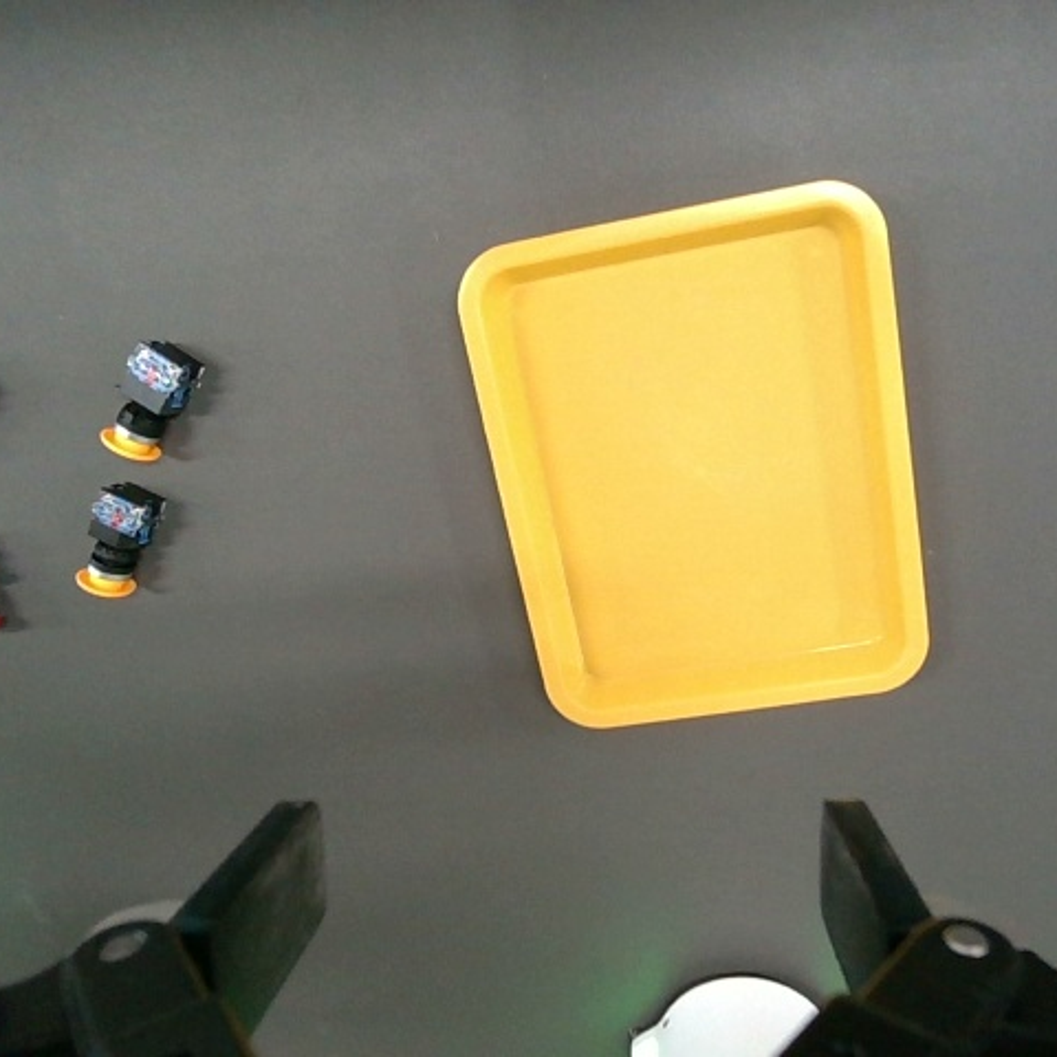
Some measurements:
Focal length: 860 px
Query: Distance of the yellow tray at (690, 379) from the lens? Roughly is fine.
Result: I'd say 56 cm.
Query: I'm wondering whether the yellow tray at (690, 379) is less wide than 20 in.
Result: Yes.
